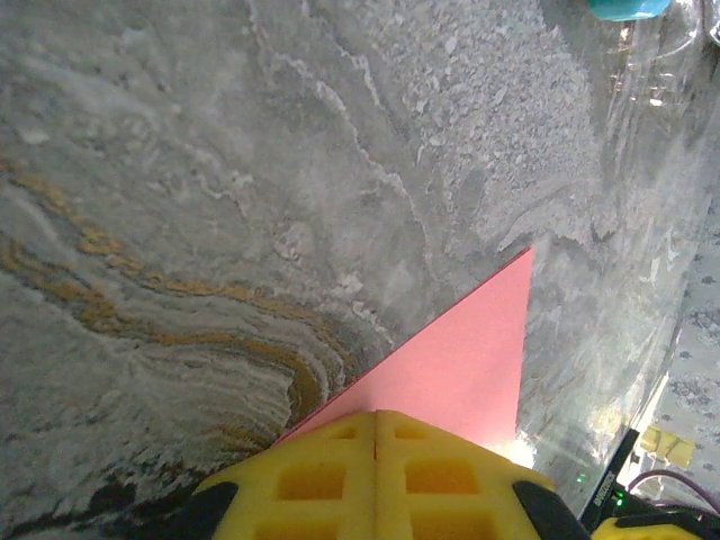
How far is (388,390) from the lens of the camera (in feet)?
0.32

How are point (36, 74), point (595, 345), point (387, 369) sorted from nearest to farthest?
point (36, 74)
point (387, 369)
point (595, 345)

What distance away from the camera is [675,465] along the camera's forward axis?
0.52 metres

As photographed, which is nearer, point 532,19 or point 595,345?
point 532,19

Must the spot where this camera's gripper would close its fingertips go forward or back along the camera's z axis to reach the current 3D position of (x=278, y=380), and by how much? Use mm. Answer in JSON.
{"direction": "back", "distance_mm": 21}

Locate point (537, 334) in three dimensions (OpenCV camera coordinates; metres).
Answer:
(0.063, 0.023, 0.162)

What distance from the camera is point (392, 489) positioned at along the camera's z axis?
0.06 m

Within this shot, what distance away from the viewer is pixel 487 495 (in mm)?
60

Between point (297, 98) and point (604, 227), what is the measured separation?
6.82 inches

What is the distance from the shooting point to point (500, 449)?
165 mm

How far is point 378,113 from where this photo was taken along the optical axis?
2.88 inches

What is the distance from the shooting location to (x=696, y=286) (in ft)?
1.88

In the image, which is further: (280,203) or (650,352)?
(650,352)

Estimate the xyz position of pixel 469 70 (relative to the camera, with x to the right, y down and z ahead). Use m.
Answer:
(0.021, -0.041, 0.089)

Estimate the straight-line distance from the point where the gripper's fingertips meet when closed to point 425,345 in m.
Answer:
0.02

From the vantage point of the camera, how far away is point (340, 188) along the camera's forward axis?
71 millimetres

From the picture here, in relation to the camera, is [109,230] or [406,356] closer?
[109,230]

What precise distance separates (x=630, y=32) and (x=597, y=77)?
0.03 metres

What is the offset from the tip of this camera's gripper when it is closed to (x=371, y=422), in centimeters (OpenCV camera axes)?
(0.0, -0.7, -1.0)

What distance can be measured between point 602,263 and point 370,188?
168 millimetres

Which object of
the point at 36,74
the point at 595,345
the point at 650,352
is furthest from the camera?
the point at 650,352

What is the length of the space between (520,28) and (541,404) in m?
0.15

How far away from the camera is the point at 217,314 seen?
0.199 feet

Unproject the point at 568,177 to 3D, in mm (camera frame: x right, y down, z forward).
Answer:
(67, -31, 144)

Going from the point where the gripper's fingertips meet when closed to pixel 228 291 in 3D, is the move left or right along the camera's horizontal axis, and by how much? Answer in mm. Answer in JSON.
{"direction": "left", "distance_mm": 20}
